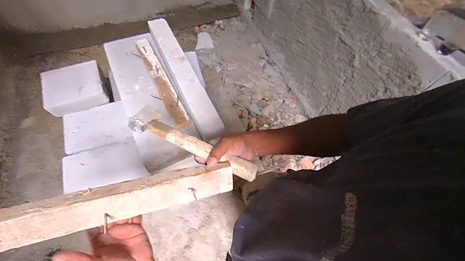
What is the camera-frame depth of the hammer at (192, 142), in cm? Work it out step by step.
Opposite edges: (131, 116), (257, 171)
Actual size across the line of sight ≈ 27.7 cm
Size in pixels = √((257 − 131)² + (171 − 116)²) = 137 px
Focal length ≈ 210 px
Depth = focal length × actual size / size in pixels = 210 × 27.7 / 137 = 42.5 cm
